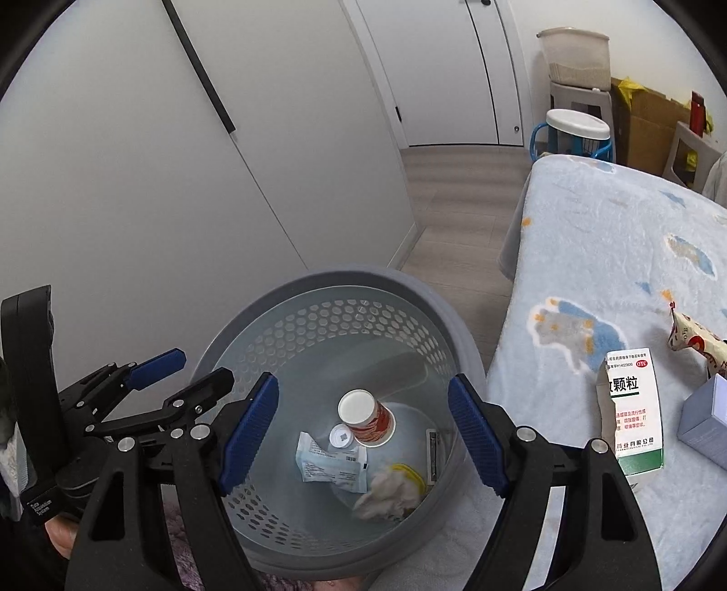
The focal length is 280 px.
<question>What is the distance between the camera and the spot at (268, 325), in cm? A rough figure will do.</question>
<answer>29 cm</answer>
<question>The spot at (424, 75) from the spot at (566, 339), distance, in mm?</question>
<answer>1758 mm</answer>
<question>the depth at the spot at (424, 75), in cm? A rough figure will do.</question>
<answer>122 cm</answer>
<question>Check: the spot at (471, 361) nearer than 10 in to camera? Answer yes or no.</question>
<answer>Yes</answer>
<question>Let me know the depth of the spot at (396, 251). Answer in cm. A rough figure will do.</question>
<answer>93 cm</answer>
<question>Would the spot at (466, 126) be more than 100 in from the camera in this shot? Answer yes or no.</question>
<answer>No</answer>
